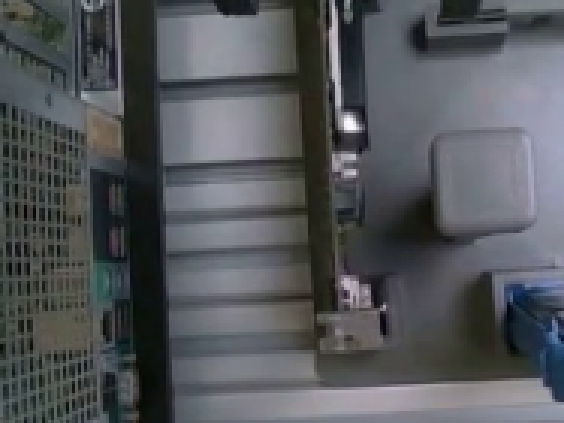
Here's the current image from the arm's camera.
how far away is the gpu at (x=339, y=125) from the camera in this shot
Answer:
around 30.1 cm
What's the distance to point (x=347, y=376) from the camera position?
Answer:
around 36.8 cm
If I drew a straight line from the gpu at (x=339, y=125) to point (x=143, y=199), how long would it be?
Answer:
around 11.0 cm
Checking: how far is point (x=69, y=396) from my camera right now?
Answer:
around 30.2 cm
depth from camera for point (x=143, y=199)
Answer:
around 37.1 cm
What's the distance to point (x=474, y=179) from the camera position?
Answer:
around 22.7 cm
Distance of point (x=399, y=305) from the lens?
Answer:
around 36.1 cm
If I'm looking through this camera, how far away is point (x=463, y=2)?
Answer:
around 14.3 cm
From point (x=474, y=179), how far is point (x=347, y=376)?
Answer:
around 16.6 cm
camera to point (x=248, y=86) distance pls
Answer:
around 38.7 cm
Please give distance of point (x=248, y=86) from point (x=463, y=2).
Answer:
around 25.0 cm
